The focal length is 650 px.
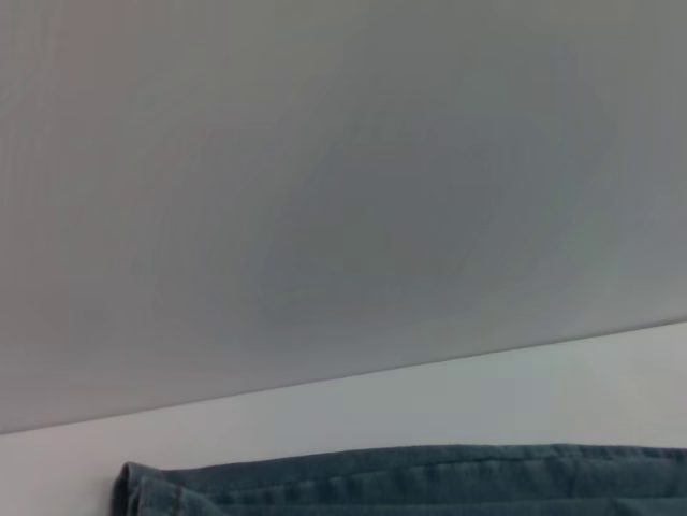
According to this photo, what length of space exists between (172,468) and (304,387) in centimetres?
9.8

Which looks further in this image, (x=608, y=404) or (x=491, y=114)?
(x=608, y=404)

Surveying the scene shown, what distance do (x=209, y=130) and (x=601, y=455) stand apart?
0.31 m

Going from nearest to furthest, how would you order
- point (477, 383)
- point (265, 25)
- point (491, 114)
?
point (265, 25) < point (491, 114) < point (477, 383)

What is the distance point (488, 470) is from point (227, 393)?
0.16 metres

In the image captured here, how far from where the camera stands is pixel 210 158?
27.3 centimetres

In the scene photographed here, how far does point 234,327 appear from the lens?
0.35 m

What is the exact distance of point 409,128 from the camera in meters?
0.31

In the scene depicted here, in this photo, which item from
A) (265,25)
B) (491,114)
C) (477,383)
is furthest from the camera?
(477,383)

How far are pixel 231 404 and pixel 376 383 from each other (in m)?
0.10

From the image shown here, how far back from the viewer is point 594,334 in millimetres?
523

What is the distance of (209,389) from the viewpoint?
37.2 cm

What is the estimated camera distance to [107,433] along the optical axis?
346mm

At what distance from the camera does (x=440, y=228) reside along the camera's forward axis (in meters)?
0.36

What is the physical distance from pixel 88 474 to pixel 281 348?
117mm

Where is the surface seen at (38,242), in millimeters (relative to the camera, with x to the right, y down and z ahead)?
(-120, -7, 266)

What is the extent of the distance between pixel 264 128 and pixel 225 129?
0.66 inches

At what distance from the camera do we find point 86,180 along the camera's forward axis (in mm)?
256

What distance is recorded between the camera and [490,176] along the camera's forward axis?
35.1 cm

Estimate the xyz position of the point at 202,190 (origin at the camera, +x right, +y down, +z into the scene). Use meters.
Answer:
(-0.058, -0.030, 0.282)

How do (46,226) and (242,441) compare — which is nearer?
(46,226)

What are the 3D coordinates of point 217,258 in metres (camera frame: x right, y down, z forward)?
(-0.057, -0.001, 0.311)

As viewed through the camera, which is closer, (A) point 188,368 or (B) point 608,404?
(A) point 188,368
